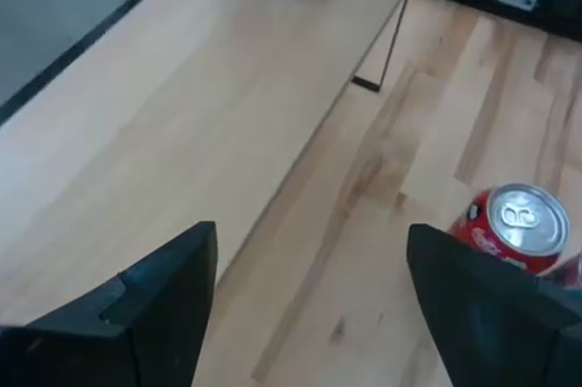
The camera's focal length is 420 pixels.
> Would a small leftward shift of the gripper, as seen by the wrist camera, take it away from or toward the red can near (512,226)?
away from
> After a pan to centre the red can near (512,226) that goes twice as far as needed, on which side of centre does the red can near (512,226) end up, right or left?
left
